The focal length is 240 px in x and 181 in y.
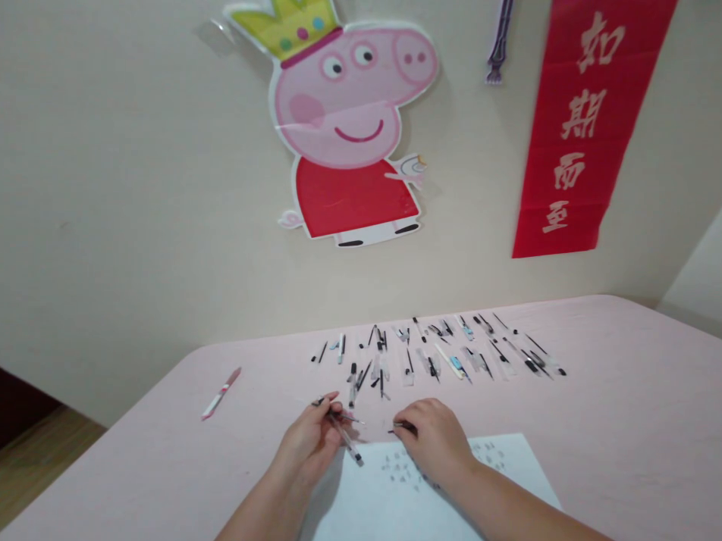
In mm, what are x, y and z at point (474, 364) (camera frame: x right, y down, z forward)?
(233, 259, 459)

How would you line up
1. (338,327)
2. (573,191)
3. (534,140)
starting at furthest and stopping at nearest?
(338,327), (573,191), (534,140)

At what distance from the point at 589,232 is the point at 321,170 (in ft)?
2.098

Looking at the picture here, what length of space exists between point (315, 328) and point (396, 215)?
45.8 centimetres

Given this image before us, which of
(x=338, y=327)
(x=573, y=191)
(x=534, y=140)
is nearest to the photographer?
(x=534, y=140)

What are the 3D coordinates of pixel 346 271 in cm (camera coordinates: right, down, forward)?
(-3.3, 0.4, 58.5)

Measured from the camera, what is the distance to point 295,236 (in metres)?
0.535

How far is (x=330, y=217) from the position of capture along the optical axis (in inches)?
19.84

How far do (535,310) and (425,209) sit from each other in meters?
0.480

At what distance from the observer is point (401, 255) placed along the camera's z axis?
0.562m

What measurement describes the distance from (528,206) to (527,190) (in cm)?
4.5

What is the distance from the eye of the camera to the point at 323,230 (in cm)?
52.3

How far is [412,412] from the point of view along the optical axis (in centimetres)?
34.5

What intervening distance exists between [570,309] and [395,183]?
632 millimetres

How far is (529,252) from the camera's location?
0.551 meters

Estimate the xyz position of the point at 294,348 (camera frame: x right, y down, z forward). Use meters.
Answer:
(-0.166, 0.264, 0.625)

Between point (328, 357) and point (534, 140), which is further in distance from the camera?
point (328, 357)

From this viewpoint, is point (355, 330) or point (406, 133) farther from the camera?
point (355, 330)

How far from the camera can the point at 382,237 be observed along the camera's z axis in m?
0.531

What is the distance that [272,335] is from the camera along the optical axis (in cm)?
69.8

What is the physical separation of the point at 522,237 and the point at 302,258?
0.523 metres

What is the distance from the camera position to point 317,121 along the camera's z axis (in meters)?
0.408

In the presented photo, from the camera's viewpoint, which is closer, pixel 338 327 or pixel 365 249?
pixel 365 249
